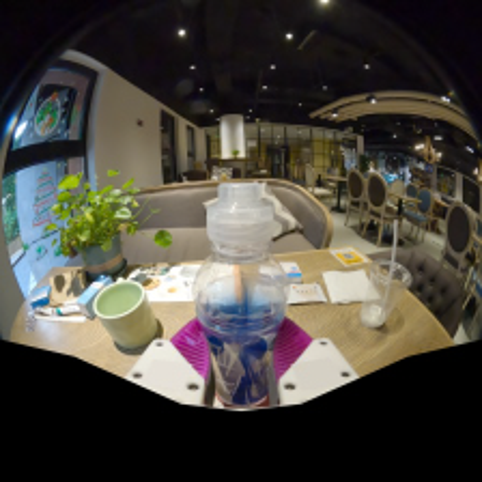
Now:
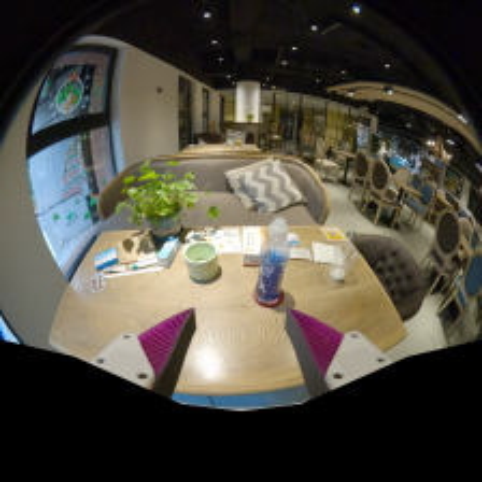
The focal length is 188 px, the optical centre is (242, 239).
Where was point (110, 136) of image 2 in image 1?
[85, 167]
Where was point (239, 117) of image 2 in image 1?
[225, 153]
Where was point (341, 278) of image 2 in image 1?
[381, 323]
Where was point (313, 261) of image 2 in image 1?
[329, 302]
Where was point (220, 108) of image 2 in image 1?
[206, 147]
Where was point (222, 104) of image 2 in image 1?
[208, 143]
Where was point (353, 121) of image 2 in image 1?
[340, 146]
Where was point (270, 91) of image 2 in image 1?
[254, 125]
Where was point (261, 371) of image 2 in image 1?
out of view
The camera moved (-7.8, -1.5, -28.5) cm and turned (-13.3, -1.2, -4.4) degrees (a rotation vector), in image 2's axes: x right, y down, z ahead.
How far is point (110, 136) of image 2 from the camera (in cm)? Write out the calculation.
Match in image 1: (85, 167)
Lens distortion: too large to triangulate
Estimated depth ≈ 133.4 cm
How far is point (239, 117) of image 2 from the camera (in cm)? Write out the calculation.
Match in image 1: (225, 153)
Lens distortion: too large to triangulate
Estimated depth ≈ 426.2 cm
